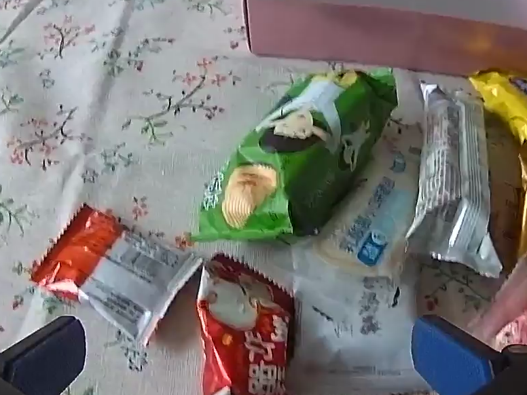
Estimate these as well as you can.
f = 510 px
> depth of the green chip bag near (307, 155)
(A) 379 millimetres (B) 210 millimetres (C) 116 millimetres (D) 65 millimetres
B
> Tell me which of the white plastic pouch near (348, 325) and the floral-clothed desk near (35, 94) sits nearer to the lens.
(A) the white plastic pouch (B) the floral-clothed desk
A
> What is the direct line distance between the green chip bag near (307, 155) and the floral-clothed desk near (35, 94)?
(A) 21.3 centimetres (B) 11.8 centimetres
A
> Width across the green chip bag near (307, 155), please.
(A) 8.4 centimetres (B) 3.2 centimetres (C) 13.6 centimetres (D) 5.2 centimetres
D
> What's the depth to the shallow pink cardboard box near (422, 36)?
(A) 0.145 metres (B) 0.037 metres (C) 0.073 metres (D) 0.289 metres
D
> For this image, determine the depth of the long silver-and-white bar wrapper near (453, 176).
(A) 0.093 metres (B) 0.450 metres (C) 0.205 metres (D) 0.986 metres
C
